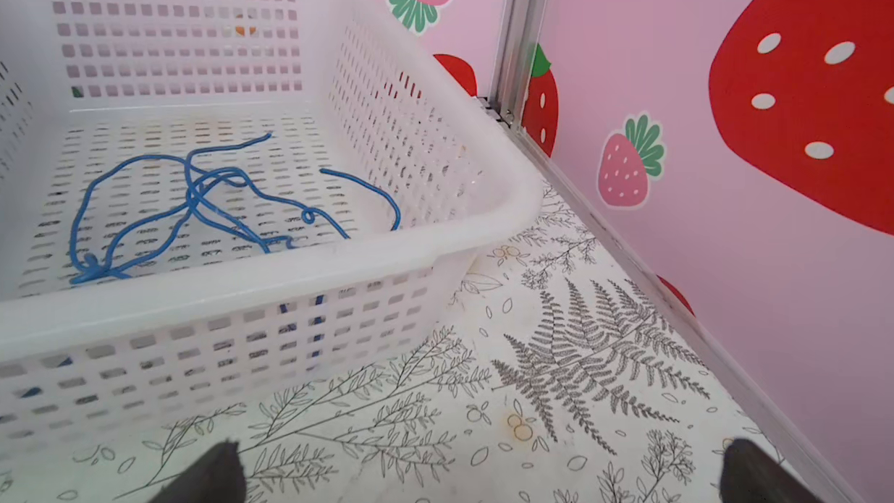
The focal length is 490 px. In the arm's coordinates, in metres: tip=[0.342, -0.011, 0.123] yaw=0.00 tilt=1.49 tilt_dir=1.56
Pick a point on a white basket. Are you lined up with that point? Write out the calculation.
White basket: at (1, 73)
Spot straight below the gripper: below the image
Error right in the image ≈ -0.305 m
Error up in the image ≈ 0.258 m
Image right, in the arm's axes = (cos(yaw), sin(yaw)) = (cos(0.00), sin(0.00)) = (1.000, 0.000)
Image up, in the arm's axes = (-sin(yaw), cos(yaw)) = (0.000, 1.000)
Move = error right × image right + error up × image up = -0.305 × (1.000, 0.000) + 0.258 × (0.000, 1.000) = (-0.305, 0.258) m
Goal = tip + move = (0.342, -0.011) + (-0.305, 0.258) = (0.037, 0.247) m
Distance to move = √((-0.305)² + 0.258²) = 0.399 m
Lined up (within 0.02 m)? 0.399 ≥ 0.02, so no
